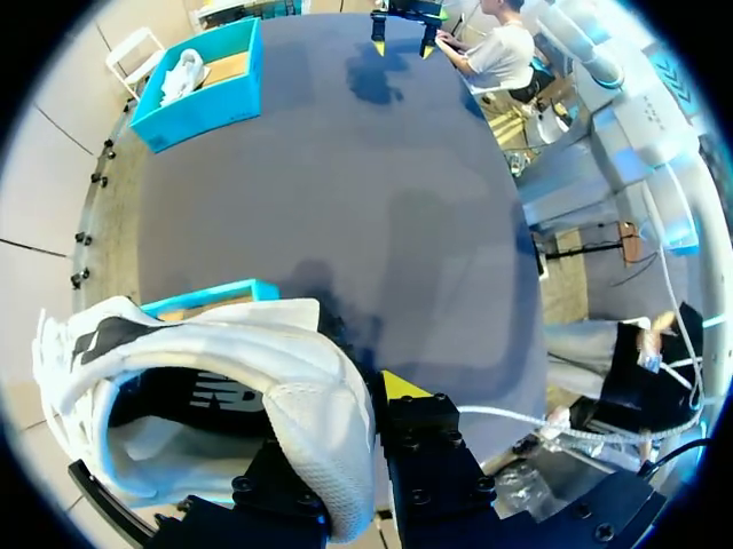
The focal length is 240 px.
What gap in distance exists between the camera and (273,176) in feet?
1.430

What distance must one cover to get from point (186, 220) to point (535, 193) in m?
1.111

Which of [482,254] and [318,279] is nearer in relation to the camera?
[318,279]

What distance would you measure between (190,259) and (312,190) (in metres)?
0.285

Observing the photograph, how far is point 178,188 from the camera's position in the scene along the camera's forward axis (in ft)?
1.289

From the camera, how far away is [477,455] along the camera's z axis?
47.8 cm

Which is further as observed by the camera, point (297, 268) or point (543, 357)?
point (543, 357)

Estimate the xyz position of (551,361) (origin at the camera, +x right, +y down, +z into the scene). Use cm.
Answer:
(99.2, 43.7, 95.1)

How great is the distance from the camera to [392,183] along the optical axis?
480 mm

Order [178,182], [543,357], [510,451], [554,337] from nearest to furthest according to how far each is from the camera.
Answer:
[178,182], [543,357], [554,337], [510,451]

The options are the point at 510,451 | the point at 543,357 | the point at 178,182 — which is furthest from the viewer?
the point at 510,451

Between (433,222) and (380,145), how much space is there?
0.688 feet

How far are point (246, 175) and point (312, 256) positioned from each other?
228mm

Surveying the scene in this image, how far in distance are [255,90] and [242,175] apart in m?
0.221

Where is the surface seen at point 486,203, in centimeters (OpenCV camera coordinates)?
(29.9, -19.0, 52.3)

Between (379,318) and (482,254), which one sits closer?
(379,318)

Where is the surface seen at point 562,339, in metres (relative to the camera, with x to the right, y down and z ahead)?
(1.009, 0.302, 0.902)

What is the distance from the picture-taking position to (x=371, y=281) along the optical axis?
0.458m

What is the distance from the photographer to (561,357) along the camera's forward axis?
2.930ft

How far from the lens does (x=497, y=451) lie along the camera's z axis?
1.608ft

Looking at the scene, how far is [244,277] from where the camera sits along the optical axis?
414 mm

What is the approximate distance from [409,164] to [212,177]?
1.429ft

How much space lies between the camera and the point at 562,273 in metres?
1.545
